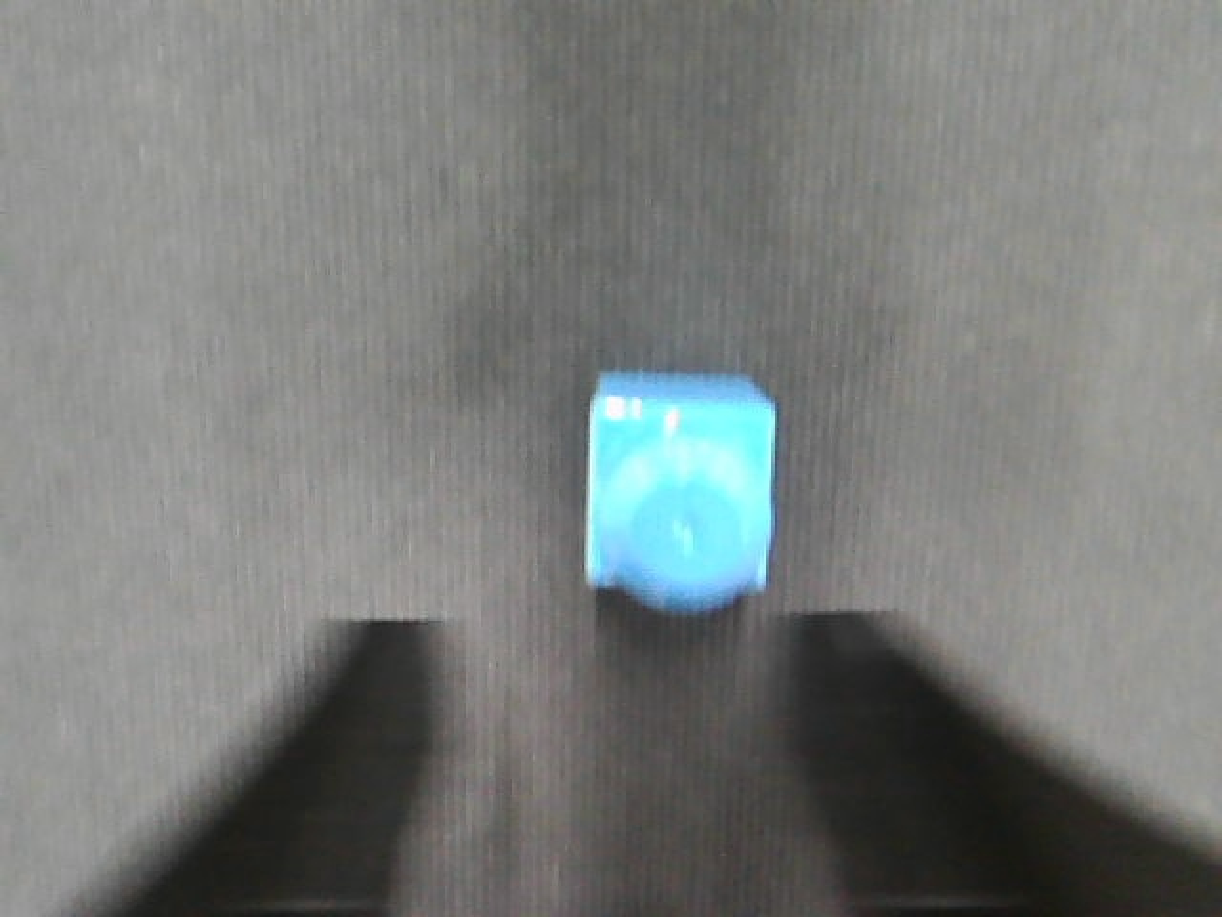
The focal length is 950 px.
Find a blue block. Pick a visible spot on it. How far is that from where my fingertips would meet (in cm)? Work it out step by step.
Where the fingertips would meet: at (609, 662), depth ≈ 12.0 cm
Blue block: at (680, 444), depth ≈ 15.1 cm
Forward = object depth - fingertip depth = 15.1 - 12.0 = 3.1 cm
Right of the fingertips ≈ 1.1 cm
Down from the fingertips ≈ -2.7 cm
Straight-line distance = √(forward² + right² + down²) = √(3.1² + 1.1² + (-2.7)²) = 4.3 cm
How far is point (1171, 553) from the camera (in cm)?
19.1
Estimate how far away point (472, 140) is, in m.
0.177
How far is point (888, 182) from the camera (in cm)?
18.1
